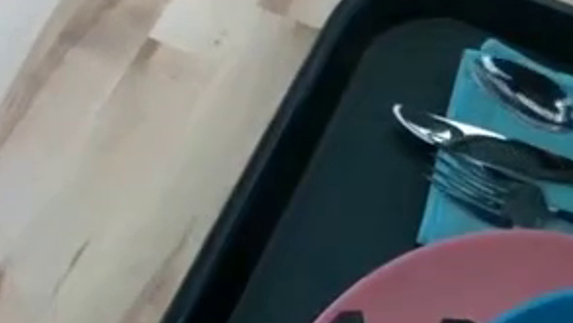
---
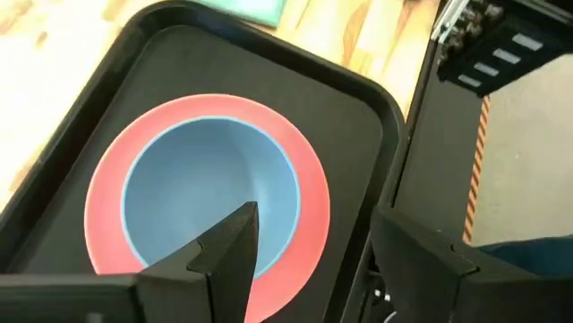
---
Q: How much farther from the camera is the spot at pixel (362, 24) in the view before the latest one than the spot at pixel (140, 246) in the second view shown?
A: 87mm.
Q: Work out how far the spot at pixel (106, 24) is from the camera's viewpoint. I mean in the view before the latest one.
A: 373mm.
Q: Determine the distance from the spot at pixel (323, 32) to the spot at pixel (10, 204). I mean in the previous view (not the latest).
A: 180mm.
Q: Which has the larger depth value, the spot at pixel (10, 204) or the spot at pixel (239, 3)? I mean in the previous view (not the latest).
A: The spot at pixel (239, 3).
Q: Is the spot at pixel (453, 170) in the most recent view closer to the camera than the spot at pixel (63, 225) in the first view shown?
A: No.
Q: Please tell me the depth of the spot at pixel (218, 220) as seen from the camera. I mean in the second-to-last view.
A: 298mm.
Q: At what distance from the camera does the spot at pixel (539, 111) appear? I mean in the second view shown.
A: 1187mm.
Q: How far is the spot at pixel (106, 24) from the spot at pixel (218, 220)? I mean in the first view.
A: 144mm.
